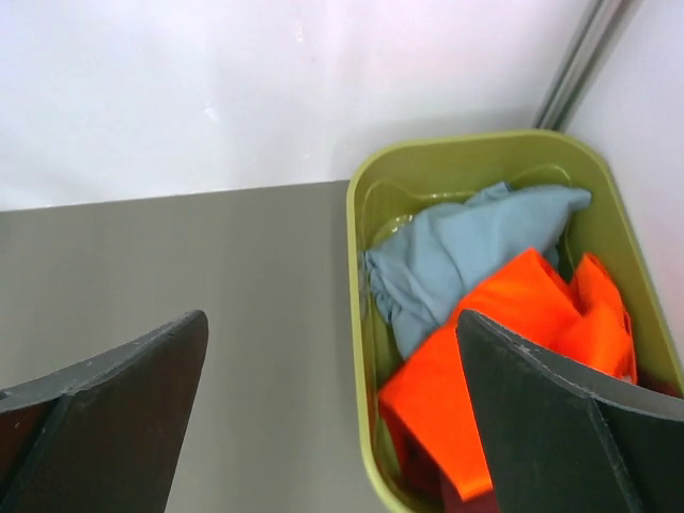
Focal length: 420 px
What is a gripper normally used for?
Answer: It is normally used for grasping and moving objects.
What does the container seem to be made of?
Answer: It seems to be made of smooth plastic.
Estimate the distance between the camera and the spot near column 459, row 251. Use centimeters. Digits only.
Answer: 48.1
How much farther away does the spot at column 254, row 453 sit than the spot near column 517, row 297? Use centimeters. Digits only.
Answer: 8.0
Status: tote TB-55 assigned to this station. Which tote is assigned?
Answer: Tote TB-55
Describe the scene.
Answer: An olive-green bin sits on a grey surface, holding crumpled blue-grey, bright orange and dark red fabric. Pale panels stand behind and to the right, with a metal strip where they meet. Two dark gripper fingers reach in from the lower edges of the view.
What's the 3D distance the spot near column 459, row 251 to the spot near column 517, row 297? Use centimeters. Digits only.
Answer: 8.4
